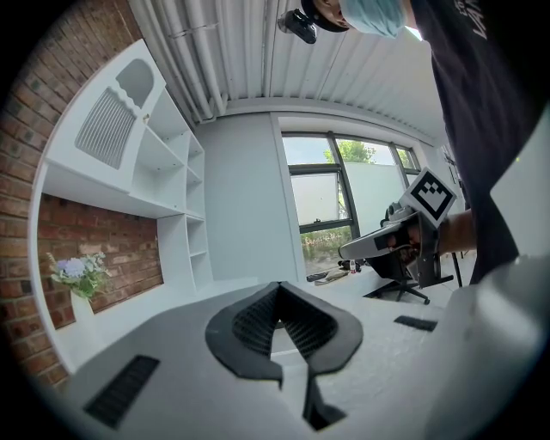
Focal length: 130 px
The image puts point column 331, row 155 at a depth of 6 feet.
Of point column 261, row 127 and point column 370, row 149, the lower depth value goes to point column 261, row 127.
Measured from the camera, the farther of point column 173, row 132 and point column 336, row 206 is point column 336, row 206.
